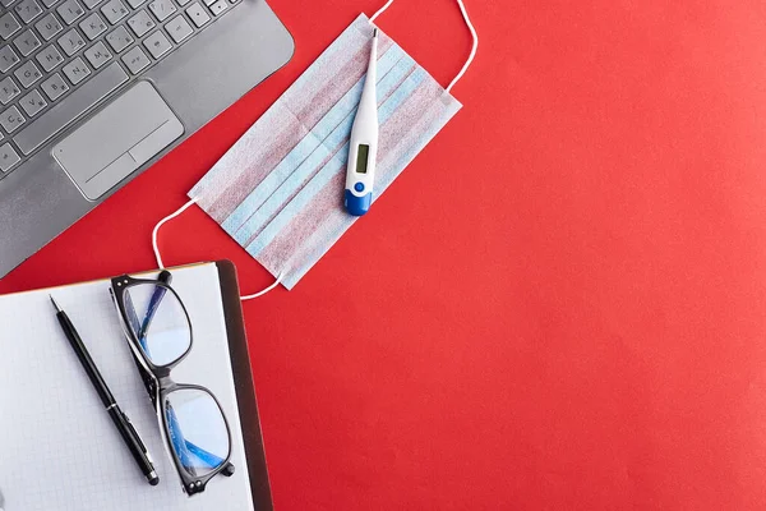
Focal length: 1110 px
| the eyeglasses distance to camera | 725mm |
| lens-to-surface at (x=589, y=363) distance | 785mm |
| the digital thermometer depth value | 781mm |
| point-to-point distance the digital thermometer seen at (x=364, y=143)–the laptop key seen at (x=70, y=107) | 200mm |
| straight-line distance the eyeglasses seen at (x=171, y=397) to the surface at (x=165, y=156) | 170mm |
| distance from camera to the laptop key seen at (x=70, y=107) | 748mm |
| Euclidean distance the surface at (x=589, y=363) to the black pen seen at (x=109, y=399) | 329mm |
